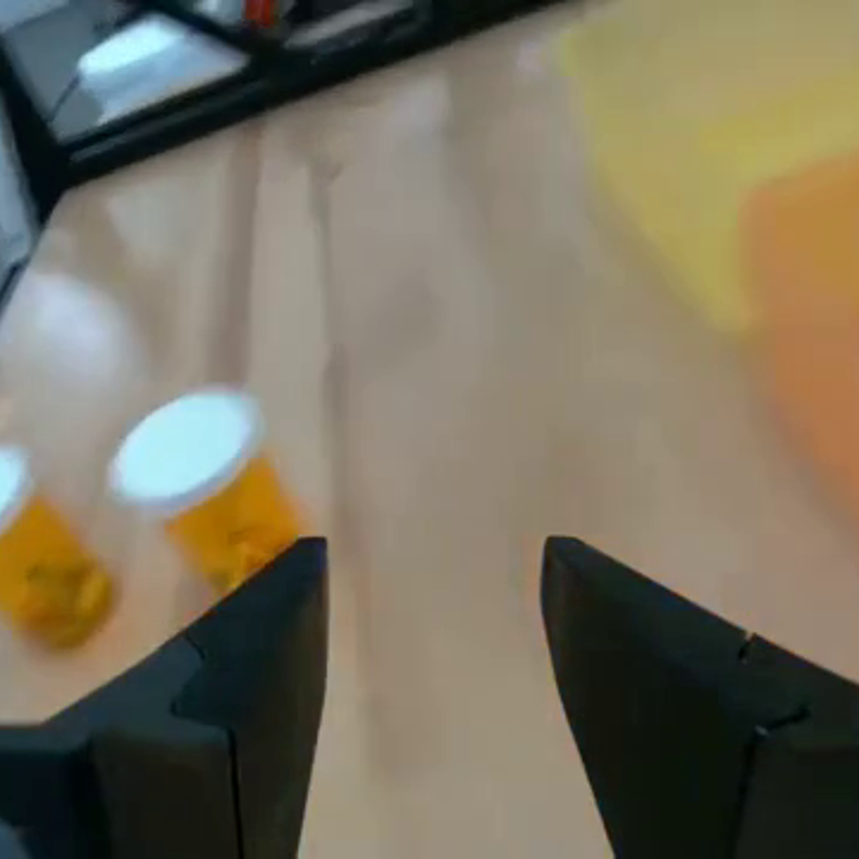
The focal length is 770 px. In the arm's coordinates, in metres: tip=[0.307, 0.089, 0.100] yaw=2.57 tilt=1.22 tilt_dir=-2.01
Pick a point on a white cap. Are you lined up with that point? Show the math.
White cap: pixel (182, 454)
Going straight down, the gripper lands at: (574, 852)
Gap right in the image: about -0.085 m
Gap up in the image: about 0.099 m
Image right, in the arm's axes = (cos(yaw), sin(yaw)) = (cos(2.57), sin(2.57)) = (-0.841, 0.541)
Image up, in the arm's axes = (-sin(yaw), cos(yaw)) = (-0.541, -0.841)
Move = gap right * image right + gap up * image up = -0.085 * (-0.841, 0.541) + 0.099 * (-0.541, -0.841) = (0.018, -0.129) m
Target = tip + move = (0.307, 0.089) + (0.018, -0.129) = (0.325, -0.040) m
Length of the move = sqrt(0.018^2 + (-0.129)^2) = 0.130 m
Lined up (within 0.02 m)? 0.130 >= 0.02, so no
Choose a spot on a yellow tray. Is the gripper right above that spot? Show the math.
Yellow tray: pixel (728, 91)
Going straight down, the gripper lands at: (574, 852)
Gap right in the image: about 0.147 m
Gap up in the image: about 0.330 m
Image right, in the arm's axes = (cos(yaw), sin(yaw)) = (cos(2.57), sin(2.57)) = (-0.841, 0.541)
Image up, in the arm's axes = (-sin(yaw), cos(yaw)) = (-0.541, -0.841)
Move = gap right * image right + gap up * image up = 0.147 * (-0.841, 0.541) + 0.330 * (-0.541, -0.841) = (-0.302, -0.198) m
Target = tip + move = (0.307, 0.089) + (-0.302, -0.198) = (0.005, -0.109) m
Length of the move = sqrt((-0.302)^2 + (-0.198)^2) = 0.361 m
Lined up (within 0.02 m)? 0.361 >= 0.02, so no
